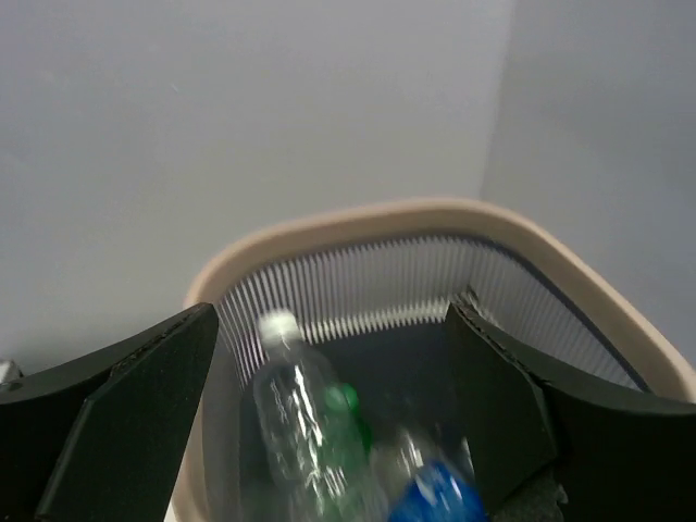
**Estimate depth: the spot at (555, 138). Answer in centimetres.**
49.7cm.

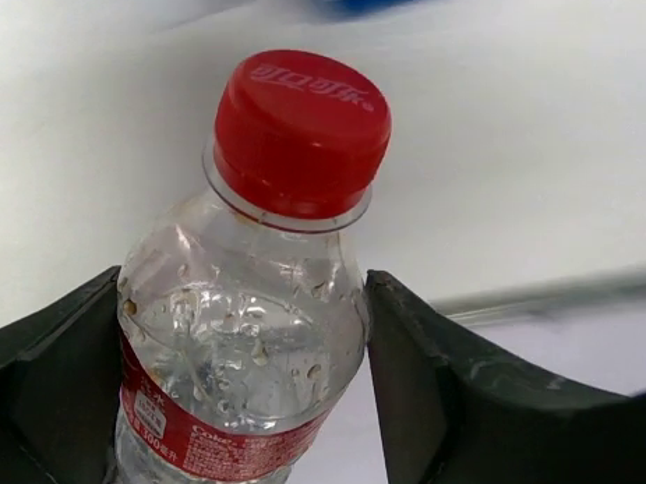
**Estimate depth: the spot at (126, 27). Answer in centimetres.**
17.6cm.

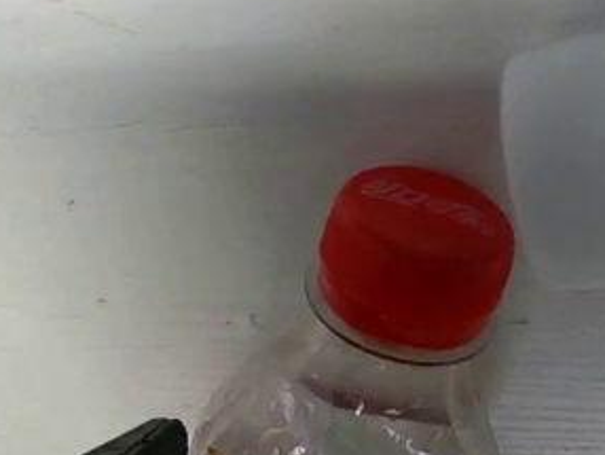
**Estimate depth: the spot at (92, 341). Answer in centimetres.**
19.5cm.

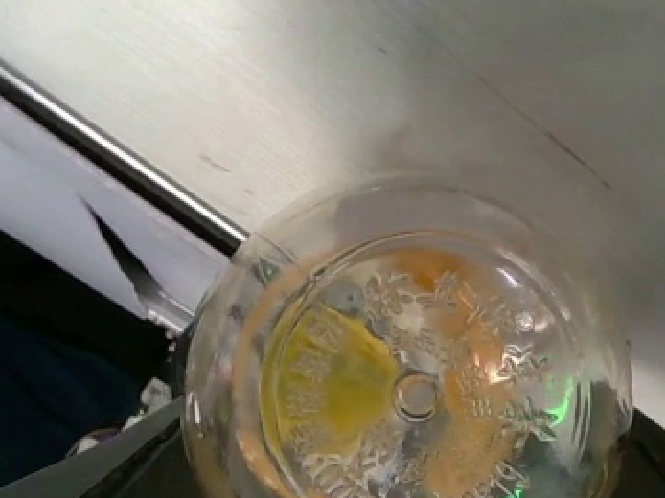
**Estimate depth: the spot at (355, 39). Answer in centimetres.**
10.9cm.

